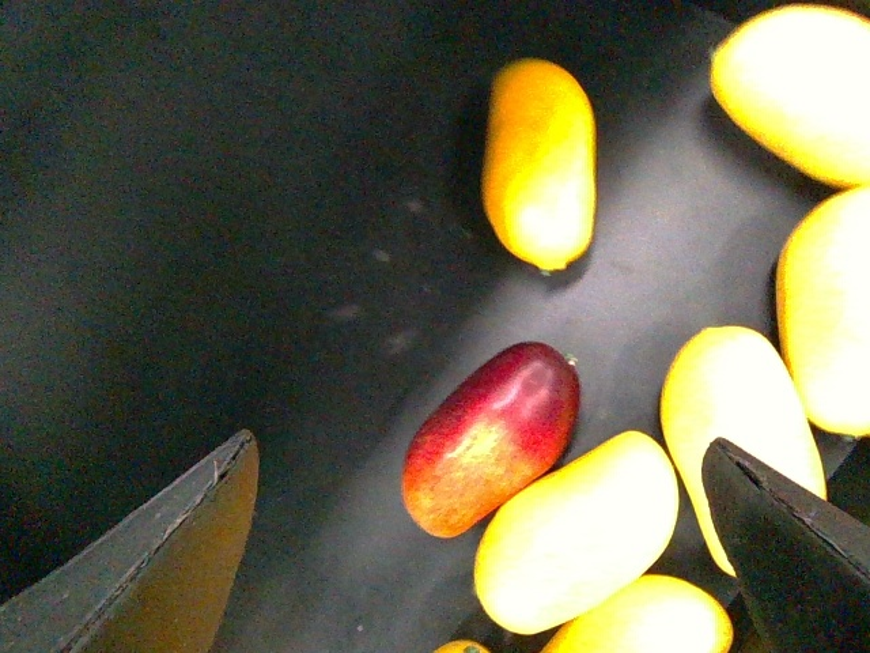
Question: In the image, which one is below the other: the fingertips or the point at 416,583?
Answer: The point at 416,583 appears below the fingertips in the image.

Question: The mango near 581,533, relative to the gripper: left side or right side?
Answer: Right, I think.

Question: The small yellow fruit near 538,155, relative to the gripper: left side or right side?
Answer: Right, I think.

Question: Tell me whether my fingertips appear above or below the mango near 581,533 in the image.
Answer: In the image, the fingertips are above the mango near 581,533.

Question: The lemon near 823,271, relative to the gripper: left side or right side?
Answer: Right, I think.

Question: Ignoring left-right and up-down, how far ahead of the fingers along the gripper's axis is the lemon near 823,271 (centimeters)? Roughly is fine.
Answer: Around 14 centimetres to go.

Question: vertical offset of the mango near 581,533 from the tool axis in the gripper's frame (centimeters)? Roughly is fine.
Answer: Move 12 centimetres down.

